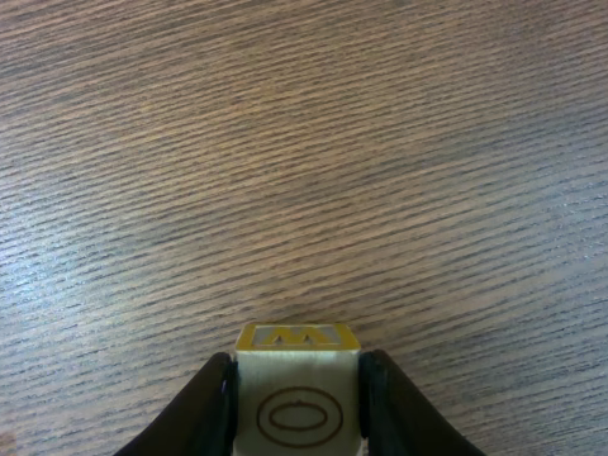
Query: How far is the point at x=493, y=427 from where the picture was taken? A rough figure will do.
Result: 123 mm
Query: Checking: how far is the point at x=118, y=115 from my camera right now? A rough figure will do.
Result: 123 mm
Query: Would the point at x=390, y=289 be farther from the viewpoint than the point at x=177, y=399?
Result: Yes
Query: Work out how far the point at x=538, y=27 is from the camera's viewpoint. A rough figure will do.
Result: 126 mm
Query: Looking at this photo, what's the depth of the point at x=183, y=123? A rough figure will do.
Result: 124 mm
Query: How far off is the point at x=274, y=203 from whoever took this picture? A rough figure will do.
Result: 123 mm
